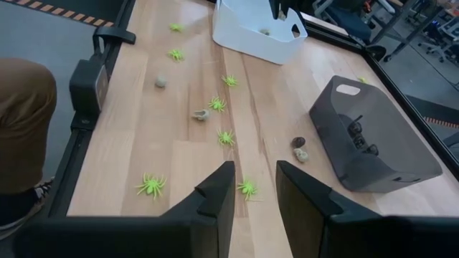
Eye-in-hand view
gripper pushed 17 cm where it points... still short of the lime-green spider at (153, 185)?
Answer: No
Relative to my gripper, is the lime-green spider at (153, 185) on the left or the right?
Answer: left
